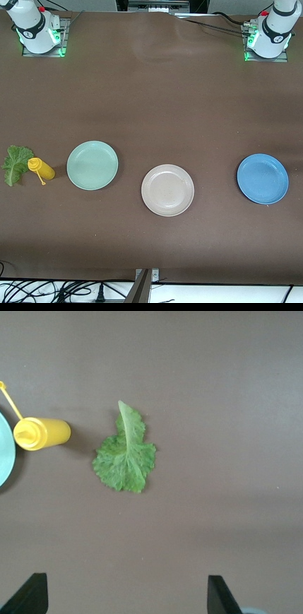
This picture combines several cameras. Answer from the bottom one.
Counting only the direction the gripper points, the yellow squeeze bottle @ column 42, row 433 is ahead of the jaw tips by 24.4 centimetres.
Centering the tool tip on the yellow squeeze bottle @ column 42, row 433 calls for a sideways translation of 13.9 centimetres left.
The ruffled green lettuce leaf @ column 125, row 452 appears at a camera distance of 51.9 centimetres.
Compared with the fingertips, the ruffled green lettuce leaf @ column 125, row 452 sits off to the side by 2.9 centimetres left.
